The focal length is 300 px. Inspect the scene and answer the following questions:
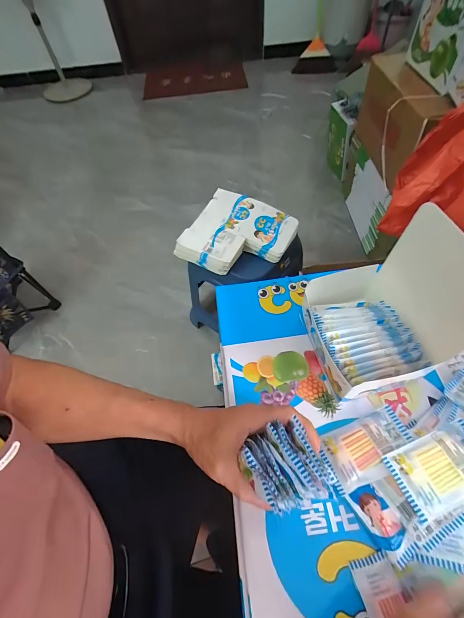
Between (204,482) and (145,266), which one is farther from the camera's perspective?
(145,266)

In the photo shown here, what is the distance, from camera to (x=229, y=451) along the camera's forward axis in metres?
0.304

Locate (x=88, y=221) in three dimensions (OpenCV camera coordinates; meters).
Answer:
(-0.747, -0.456, 1.540)

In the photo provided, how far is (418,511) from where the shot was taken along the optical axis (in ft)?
0.988

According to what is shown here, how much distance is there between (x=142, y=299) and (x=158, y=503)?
3.175ft

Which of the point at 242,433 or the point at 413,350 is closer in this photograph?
the point at 242,433

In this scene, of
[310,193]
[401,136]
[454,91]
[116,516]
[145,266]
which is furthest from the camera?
[310,193]

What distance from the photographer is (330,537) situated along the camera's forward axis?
31.6cm

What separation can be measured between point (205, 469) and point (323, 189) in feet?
5.896

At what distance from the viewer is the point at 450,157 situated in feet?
1.795

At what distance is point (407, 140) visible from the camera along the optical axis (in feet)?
3.307

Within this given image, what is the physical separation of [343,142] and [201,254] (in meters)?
1.211

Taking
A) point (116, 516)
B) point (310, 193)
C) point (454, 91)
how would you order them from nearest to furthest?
point (116, 516), point (454, 91), point (310, 193)

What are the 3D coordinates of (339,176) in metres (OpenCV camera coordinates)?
(0.605, -0.751, 1.670)

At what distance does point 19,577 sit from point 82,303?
1.267m

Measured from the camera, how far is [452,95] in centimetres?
87.1

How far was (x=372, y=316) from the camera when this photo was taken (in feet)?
1.291

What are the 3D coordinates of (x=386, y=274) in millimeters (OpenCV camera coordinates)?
(205, -45, 393)

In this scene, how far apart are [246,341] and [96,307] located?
104.8cm

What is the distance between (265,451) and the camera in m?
0.285

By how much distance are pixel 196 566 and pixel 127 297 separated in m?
1.065

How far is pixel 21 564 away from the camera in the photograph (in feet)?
0.706

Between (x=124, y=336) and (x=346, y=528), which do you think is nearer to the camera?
(x=346, y=528)
